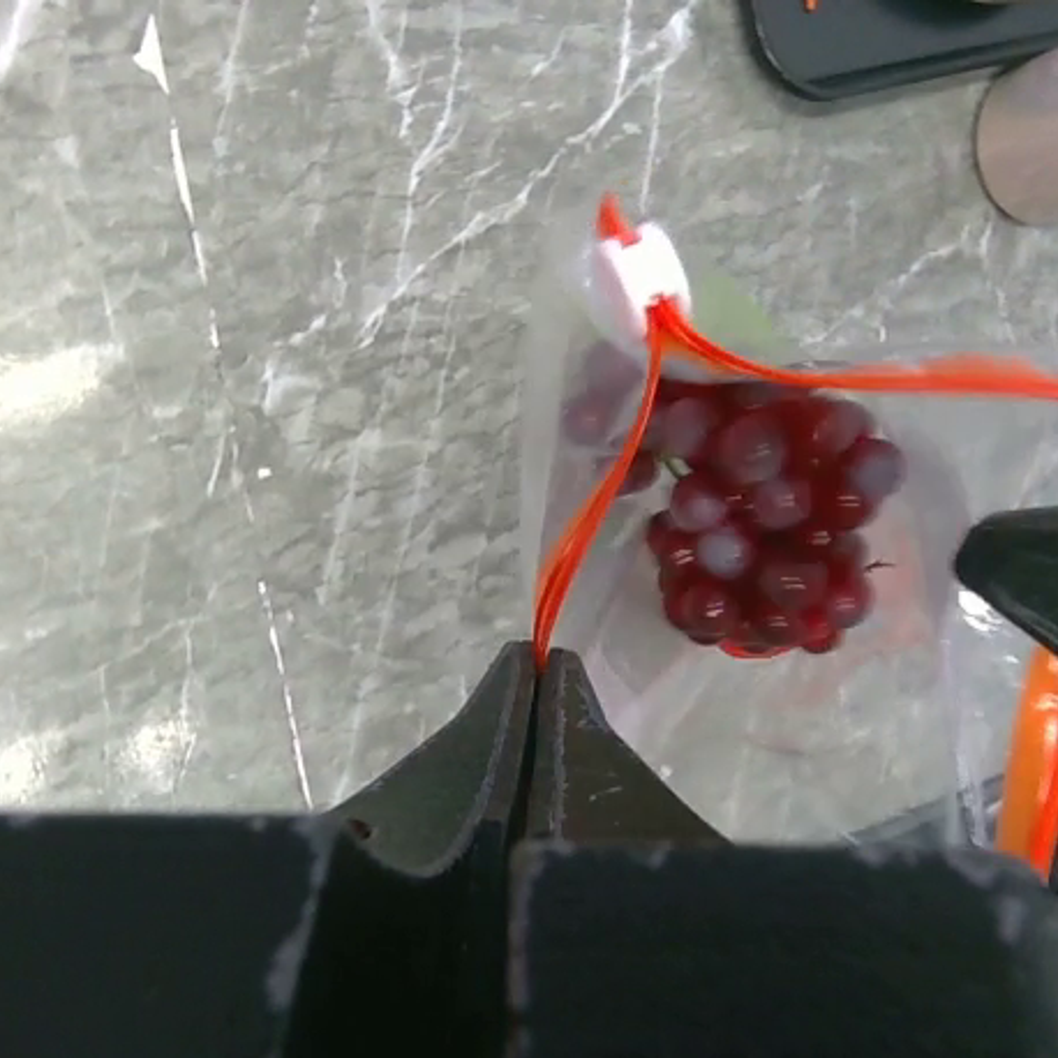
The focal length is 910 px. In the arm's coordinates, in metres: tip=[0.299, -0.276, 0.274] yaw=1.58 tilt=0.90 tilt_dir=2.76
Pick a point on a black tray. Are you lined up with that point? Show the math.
Black tray: pixel (851, 47)
Spot straight below the gripper: (309, 562)
Gap right in the image ≈ 0.266 m
Gap up in the image ≈ 0.260 m
Image right, in the arm's axes = (cos(yaw), sin(yaw)) = (cos(1.58), sin(1.58)) = (-0.009, 1.000)
Image up, in the arm's axes = (-sin(yaw), cos(yaw)) = (-1.000, -0.009)
Move = gap right × image right + gap up × image up = 0.266 × (-0.009, 1.000) + 0.260 × (-1.000, -0.009) = (-0.262, 0.264) m
New position = tip + move = (0.299, -0.276) + (-0.262, 0.264) = (0.037, -0.012) m
Distance to move = √((-0.262)² + 0.264²) = 0.372 m
Lined up (within 0.02 m)? 0.372 ≥ 0.02, so no
